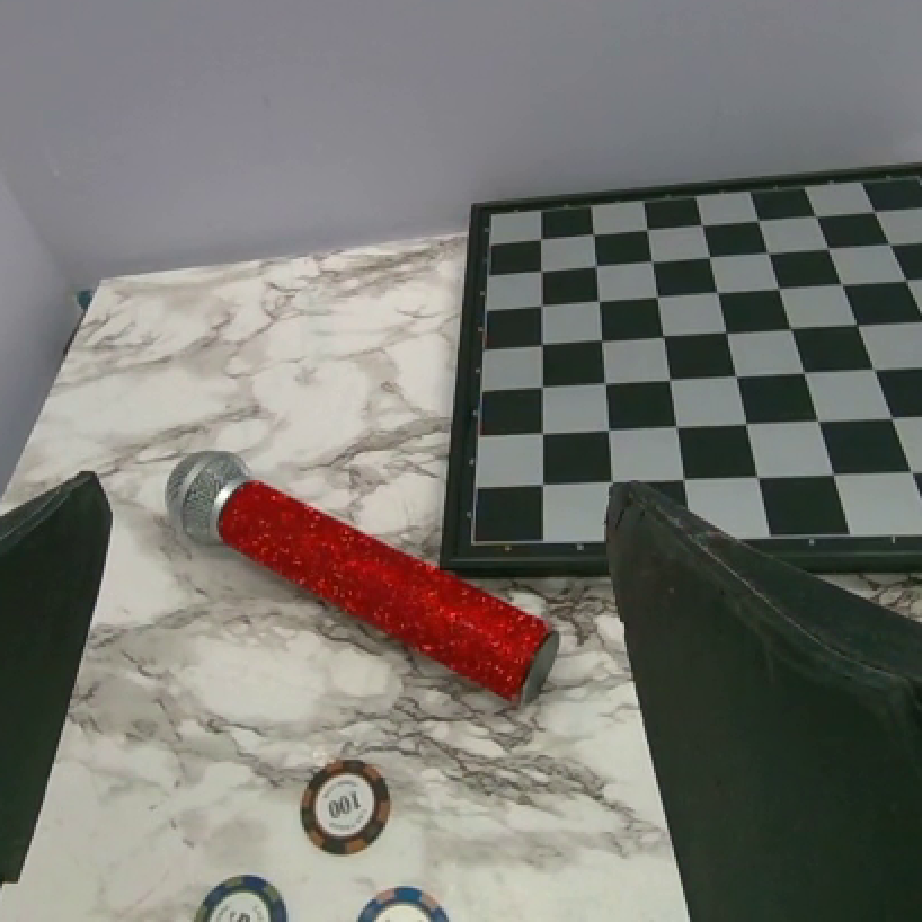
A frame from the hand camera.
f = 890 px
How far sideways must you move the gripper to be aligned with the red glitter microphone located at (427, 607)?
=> 2.3 cm to the right
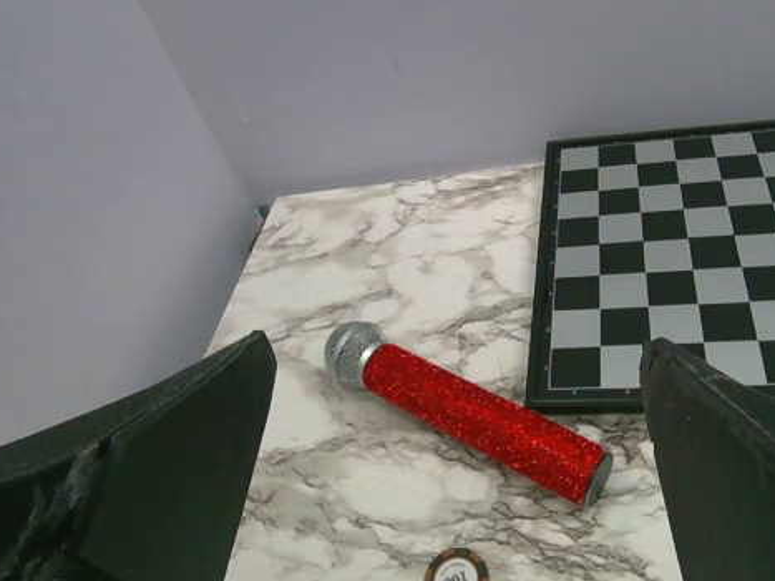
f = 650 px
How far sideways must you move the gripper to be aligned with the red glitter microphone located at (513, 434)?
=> 2.6 cm to the right
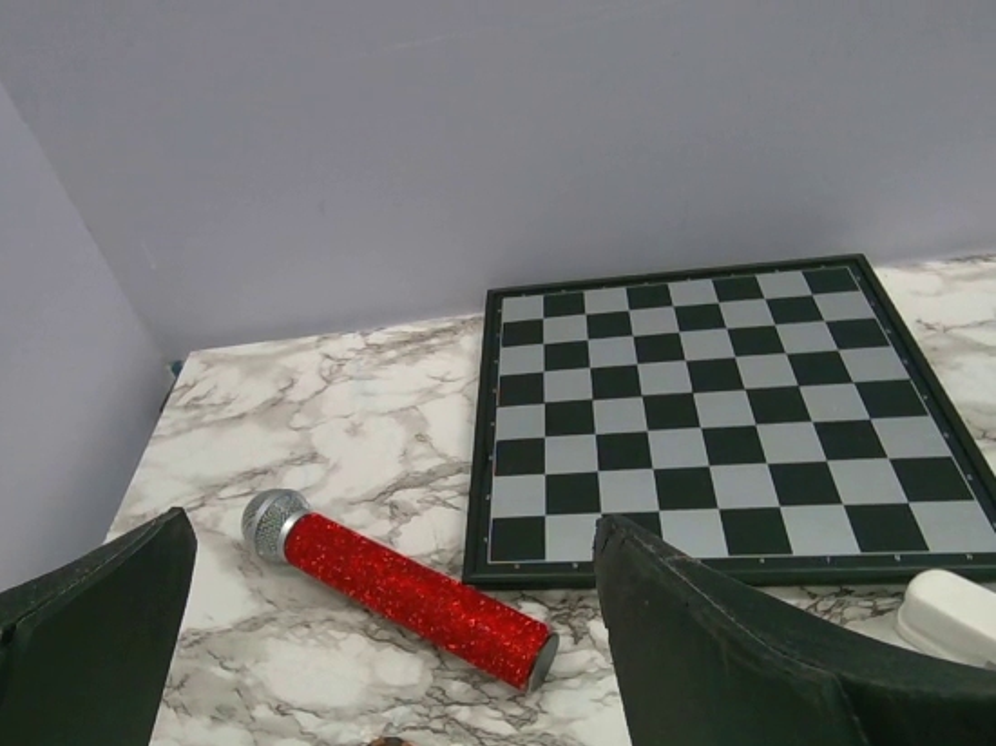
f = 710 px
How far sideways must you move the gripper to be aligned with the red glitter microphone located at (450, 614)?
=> 2.3 cm to the right
